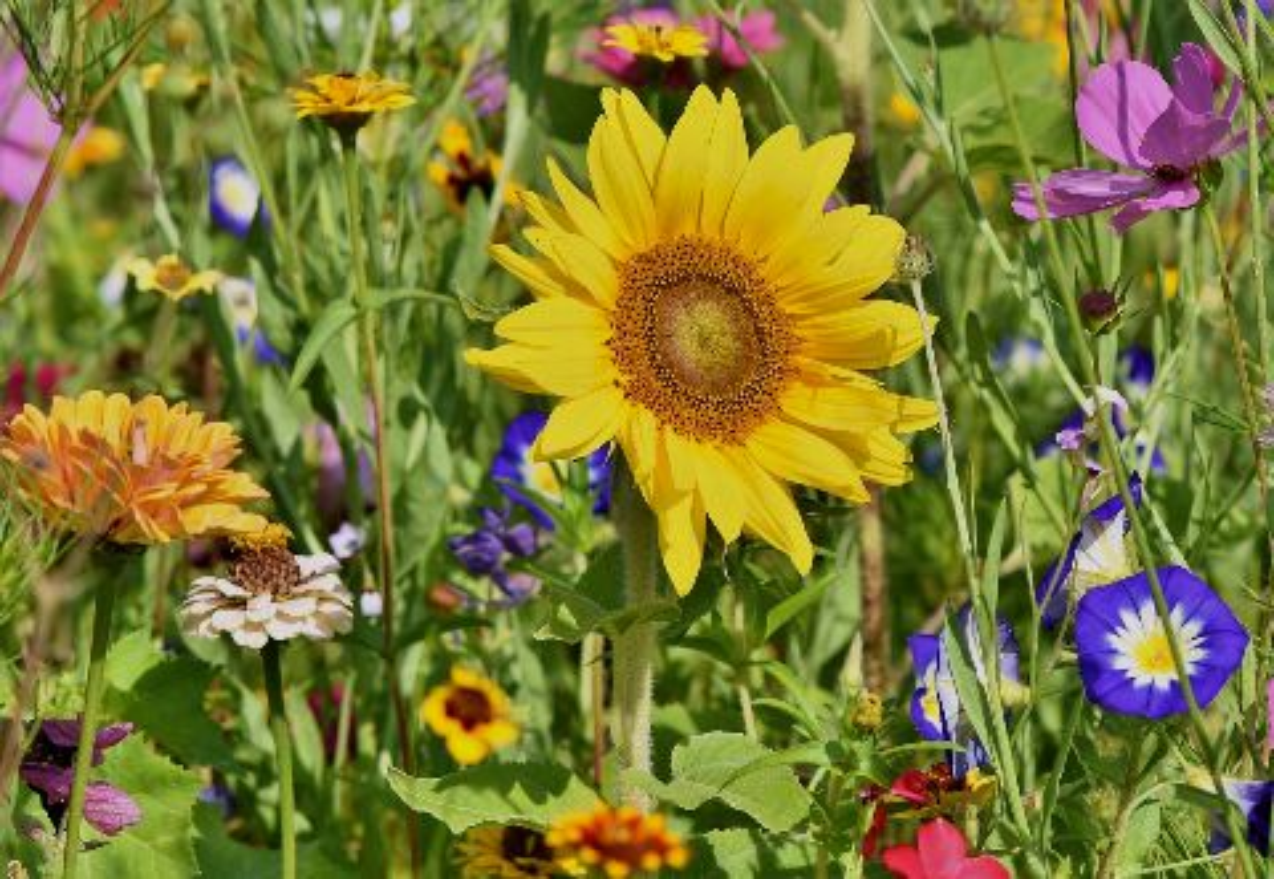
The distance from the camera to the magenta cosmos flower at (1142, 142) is 35 inches.
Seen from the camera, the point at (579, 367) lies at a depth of 34 inches.
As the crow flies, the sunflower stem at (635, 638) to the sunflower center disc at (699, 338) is 3 inches.
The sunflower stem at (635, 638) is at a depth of 35 inches.
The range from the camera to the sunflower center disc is 35 inches.
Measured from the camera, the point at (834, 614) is 46 inches away.
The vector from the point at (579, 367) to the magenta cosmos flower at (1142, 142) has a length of 6 inches.
